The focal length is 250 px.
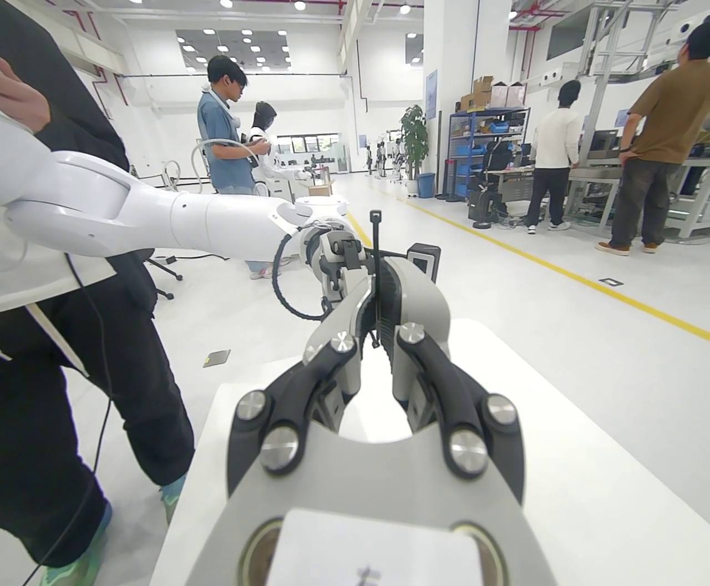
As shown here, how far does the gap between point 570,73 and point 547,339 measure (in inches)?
223.58

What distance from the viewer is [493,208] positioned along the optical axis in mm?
3600

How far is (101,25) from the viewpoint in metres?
4.565

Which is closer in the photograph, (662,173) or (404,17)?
(662,173)

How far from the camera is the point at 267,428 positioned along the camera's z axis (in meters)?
0.064

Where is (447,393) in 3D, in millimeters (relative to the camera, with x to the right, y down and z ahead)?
(20, 34, 70)

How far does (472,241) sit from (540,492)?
3002 millimetres

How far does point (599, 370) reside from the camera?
1272 mm

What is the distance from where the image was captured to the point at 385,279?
120mm

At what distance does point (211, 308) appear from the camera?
1.992m

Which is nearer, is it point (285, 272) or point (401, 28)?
point (285, 272)

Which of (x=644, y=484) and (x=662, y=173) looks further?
(x=662, y=173)

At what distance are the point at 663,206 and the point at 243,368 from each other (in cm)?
362.6

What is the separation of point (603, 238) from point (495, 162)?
176.5 cm

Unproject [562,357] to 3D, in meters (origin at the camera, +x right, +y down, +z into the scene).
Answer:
(1.023, 0.458, 1.357)

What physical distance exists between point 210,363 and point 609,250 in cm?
359.8

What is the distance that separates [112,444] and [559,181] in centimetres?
414.5

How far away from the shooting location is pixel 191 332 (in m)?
1.738

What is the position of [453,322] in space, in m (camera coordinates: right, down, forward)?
(0.198, 0.123, 0.635)

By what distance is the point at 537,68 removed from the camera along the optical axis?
5.716m

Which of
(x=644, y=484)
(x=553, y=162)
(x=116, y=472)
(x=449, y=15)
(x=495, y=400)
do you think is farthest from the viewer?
(x=449, y=15)

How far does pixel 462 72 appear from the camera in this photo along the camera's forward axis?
13.750 feet

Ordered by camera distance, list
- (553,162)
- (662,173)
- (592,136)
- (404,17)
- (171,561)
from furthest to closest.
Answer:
(404,17) → (592,136) → (553,162) → (662,173) → (171,561)
